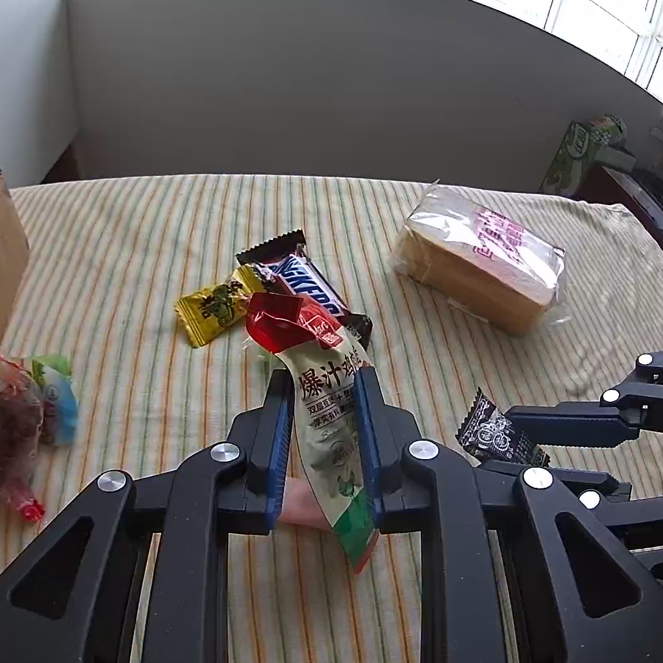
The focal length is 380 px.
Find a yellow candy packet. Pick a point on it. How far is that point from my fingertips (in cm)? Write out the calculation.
Where the fingertips would meet: pixel (322, 380), depth ~ 13.1 cm
Yellow candy packet: pixel (213, 309), depth ~ 16.7 cm
Forward = object depth - fingertip depth = 16.7 - 13.1 = 3.6 cm
Right of the fingertips ~ -5.0 cm
Down from the fingertips ~ -2.2 cm
Straight-line distance = sqrt(forward**2 + right**2 + down**2) = sqrt(3.6**2 + (-5.0)**2 + (-2.2)**2) = 6.5 cm
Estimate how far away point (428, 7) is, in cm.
48.7
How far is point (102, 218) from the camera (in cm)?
20.5
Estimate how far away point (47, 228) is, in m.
0.192
